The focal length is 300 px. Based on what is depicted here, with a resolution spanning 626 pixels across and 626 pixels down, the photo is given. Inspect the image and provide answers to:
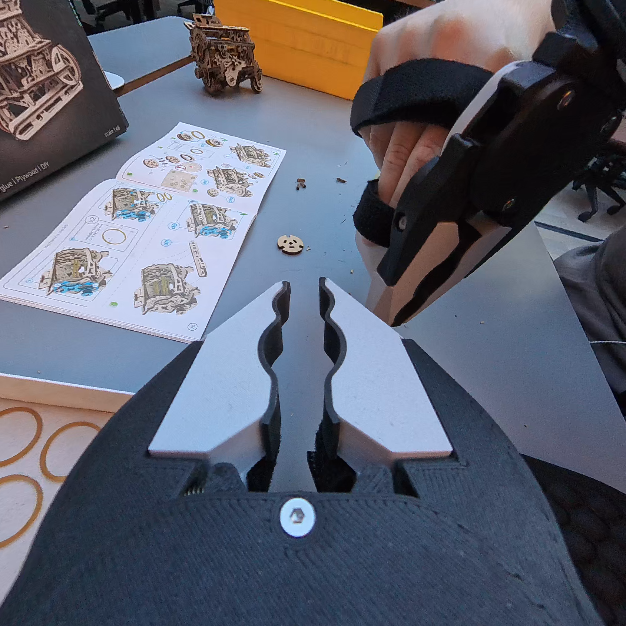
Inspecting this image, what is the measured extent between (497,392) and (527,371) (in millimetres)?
41

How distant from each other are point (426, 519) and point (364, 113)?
0.172m

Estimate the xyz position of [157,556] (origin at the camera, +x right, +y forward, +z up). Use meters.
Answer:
(-0.024, 0.046, -0.037)

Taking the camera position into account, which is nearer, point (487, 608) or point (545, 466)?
point (487, 608)

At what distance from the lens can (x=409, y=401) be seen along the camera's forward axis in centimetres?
7.6

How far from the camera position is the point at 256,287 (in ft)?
0.793

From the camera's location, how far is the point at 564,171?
13.6 cm

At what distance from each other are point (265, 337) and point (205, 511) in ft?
0.173

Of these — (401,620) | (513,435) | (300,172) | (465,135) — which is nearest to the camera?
(401,620)

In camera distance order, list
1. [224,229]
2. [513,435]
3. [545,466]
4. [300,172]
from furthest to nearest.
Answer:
[300,172] → [224,229] → [513,435] → [545,466]

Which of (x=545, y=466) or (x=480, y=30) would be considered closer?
(x=480, y=30)

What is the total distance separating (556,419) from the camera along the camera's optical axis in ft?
0.729

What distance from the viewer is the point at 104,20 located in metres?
2.685

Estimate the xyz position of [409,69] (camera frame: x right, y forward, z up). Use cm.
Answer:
(4.3, 13.2, 10.8)

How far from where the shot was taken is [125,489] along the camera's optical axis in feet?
0.189

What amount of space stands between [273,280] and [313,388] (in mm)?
99

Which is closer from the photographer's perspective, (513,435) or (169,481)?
(169,481)

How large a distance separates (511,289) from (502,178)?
22.5 centimetres

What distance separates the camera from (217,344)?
0.093 meters

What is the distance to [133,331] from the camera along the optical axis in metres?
0.196

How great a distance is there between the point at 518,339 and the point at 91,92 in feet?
1.501

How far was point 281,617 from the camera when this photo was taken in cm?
4.1

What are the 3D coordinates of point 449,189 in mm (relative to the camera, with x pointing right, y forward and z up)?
(54, 119, 49)
